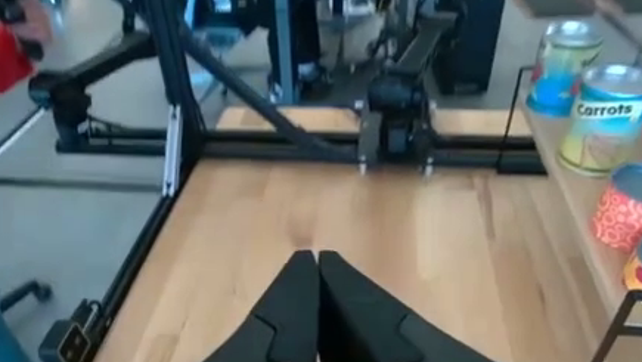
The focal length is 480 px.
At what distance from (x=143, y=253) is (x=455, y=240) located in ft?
1.470

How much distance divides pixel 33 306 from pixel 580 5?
4.126m

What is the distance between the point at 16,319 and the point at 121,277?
1.267m

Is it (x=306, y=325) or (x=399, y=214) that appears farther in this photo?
(x=399, y=214)

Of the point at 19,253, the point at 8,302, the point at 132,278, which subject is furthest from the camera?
the point at 19,253

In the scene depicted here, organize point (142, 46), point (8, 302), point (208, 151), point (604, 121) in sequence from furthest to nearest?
1. point (8, 302)
2. point (142, 46)
3. point (208, 151)
4. point (604, 121)

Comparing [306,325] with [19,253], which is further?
[19,253]

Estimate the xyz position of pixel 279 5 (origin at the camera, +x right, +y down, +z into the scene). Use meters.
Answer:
(-0.185, -0.769, 2.098)

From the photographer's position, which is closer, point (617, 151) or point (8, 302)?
point (617, 151)

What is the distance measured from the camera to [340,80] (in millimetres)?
2768

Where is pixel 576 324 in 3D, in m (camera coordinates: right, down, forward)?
(0.290, 0.164, 0.569)

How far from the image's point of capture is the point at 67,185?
220.5cm

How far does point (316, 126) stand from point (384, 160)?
18.4cm

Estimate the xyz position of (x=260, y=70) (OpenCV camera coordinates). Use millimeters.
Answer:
(-362, -654, 2817)

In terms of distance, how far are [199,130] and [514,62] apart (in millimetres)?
2688

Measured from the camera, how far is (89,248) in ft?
6.033

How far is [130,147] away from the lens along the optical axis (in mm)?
871

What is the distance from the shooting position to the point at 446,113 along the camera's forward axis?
3.178 ft

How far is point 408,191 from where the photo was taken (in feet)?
2.541

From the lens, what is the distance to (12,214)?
6.650ft

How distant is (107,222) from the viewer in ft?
6.463

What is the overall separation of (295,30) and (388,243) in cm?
184.6

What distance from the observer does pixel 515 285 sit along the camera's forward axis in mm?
616
